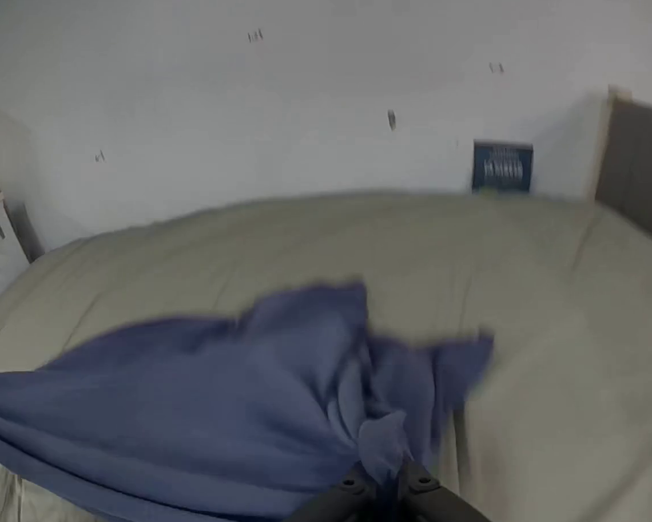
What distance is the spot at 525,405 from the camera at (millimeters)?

240 mm.

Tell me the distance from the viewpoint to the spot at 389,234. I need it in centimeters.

58.0 cm.

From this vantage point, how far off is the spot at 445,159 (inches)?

33.1 in.

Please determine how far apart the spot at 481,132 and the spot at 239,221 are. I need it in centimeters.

66.3 cm.

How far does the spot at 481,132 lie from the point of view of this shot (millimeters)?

783 mm.

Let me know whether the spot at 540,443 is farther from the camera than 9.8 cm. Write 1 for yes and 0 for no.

1

